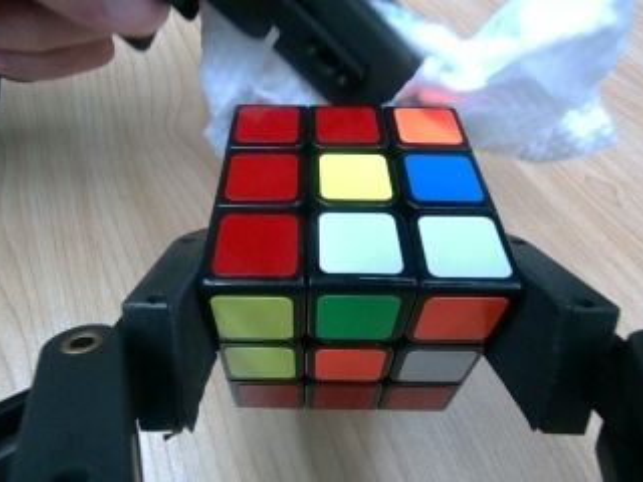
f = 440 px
Input: In the real world, how wide is the puzzle cube? Measure in centimetres. Tell me briefly.
Output: 4.8 cm or so.
Input: Tell which is farther away: the tabletop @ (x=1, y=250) or the puzzle cube. Answer in a sentence.
Output: The more distant is the tabletop.
